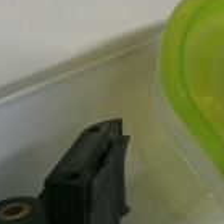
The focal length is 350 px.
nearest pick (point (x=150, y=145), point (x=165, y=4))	point (x=150, y=145)
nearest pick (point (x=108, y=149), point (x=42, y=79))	point (x=108, y=149)
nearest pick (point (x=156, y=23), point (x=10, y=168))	point (x=10, y=168)
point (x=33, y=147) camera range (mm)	147
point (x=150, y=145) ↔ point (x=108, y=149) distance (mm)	75
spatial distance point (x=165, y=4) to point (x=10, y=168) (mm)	116
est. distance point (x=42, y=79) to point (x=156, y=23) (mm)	67
